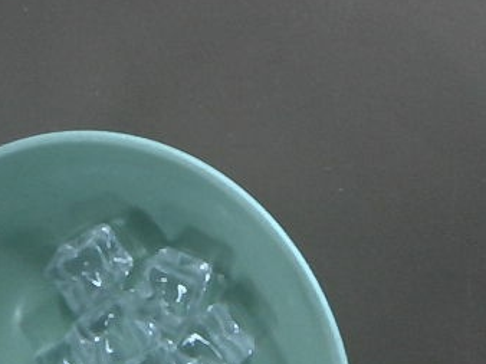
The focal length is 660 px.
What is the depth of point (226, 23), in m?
0.22
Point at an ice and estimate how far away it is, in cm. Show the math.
Pixel: (89, 268)
Endpoints: (61, 291), (123, 248)
Size in the image = sqrt((123 - 61)^2 + (291 - 248)^2) = 75 px
Real size: about 2.4 cm
Distance from the camera = focal length * real size / size in the image = 660 * 2.4 / 75 = 21.1 cm
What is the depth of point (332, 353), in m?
0.16
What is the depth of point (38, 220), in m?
0.20
